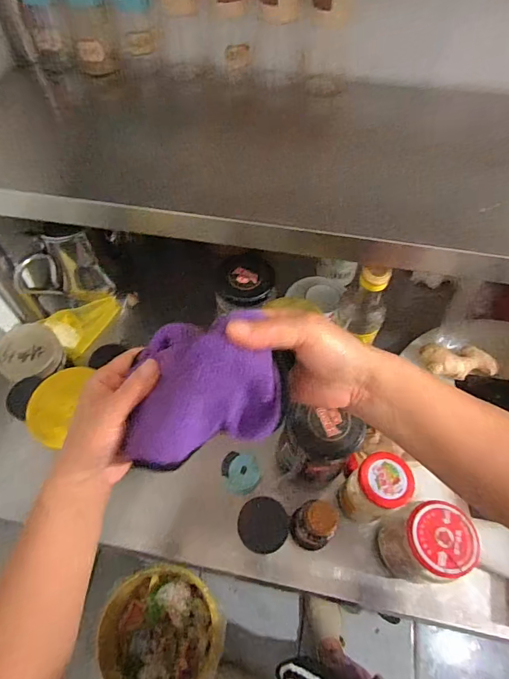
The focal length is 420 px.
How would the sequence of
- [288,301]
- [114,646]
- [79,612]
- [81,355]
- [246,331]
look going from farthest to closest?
1. [114,646]
2. [81,355]
3. [288,301]
4. [79,612]
5. [246,331]

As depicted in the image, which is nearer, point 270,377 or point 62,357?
point 270,377

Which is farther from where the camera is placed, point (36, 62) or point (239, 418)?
point (36, 62)

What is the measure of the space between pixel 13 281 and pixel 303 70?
0.499 metres

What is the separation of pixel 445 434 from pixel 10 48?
70.1cm

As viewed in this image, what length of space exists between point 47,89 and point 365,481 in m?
0.692

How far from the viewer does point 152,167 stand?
0.638m

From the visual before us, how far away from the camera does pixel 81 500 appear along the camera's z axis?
0.318 meters

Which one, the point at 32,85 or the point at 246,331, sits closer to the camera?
the point at 246,331

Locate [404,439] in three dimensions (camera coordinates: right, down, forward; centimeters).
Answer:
(10.7, 7.1, 30.4)

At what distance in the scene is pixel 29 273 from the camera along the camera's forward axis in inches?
26.92

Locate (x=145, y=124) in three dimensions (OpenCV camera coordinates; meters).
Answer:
(-0.162, -0.316, 0.604)

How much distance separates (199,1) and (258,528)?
2.028 ft

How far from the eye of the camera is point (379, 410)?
0.991 feet

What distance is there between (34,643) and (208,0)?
2.126ft

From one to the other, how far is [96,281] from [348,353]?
53.5cm

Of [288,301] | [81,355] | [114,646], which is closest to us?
[288,301]

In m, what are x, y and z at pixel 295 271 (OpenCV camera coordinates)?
(0.071, -0.122, 0.745)

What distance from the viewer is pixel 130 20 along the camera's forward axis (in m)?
0.525

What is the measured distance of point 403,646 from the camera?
1.083 m

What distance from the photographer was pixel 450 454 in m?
0.295

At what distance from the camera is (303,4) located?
1.582 feet

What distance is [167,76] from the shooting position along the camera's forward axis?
1.861 feet
